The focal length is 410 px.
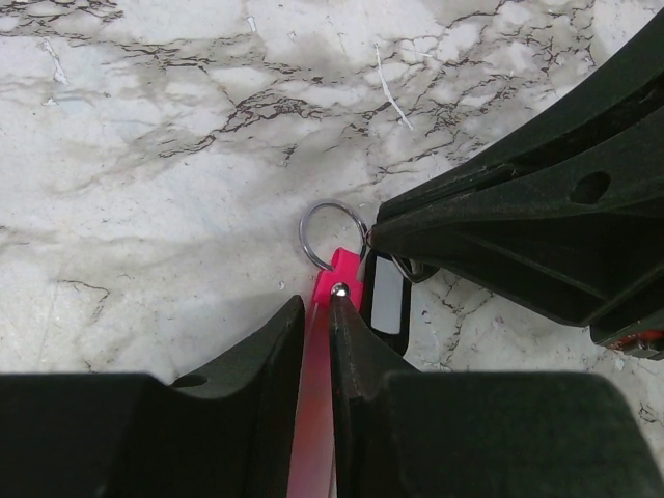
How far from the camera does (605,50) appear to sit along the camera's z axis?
241mm

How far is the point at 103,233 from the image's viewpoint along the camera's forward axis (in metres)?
0.135

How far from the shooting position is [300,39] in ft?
0.567

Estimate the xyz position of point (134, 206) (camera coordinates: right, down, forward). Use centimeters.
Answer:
(-7.0, -1.6, 14.0)

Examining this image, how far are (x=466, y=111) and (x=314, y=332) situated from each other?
130 mm

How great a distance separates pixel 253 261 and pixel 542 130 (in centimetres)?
10.3

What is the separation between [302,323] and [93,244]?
7.4 centimetres

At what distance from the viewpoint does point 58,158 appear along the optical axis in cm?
13.4

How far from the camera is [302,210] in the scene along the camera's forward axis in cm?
16.0

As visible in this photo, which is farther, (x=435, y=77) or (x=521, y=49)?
(x=521, y=49)

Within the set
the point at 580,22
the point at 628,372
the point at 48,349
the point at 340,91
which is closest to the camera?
the point at 48,349

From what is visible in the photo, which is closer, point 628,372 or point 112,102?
point 112,102

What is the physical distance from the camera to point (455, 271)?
152 millimetres

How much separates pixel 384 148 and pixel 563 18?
0.154 metres

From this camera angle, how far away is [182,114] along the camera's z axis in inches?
5.93

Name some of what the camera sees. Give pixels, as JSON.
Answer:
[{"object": "keyring", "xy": [337, 272]}, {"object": "ring", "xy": [332, 233]}]

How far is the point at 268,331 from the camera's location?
0.104m

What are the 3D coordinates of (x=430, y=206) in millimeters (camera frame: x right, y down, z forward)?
(31, -16, 136)
